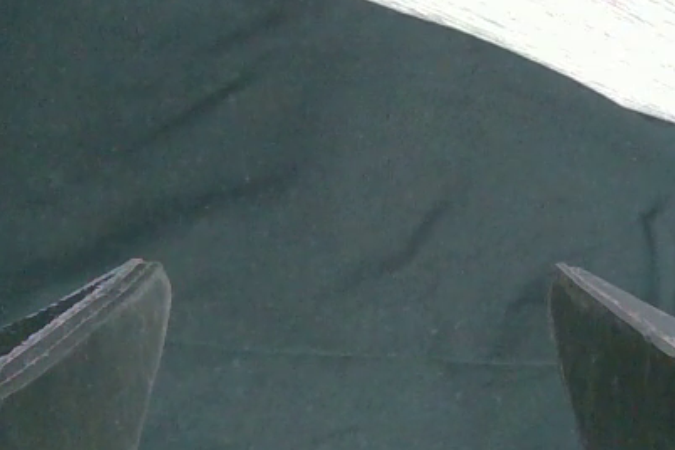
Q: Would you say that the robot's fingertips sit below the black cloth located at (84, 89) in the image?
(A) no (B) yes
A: B
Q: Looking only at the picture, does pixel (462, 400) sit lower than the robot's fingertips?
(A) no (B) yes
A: B
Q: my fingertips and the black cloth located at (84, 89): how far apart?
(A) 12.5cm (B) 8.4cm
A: A
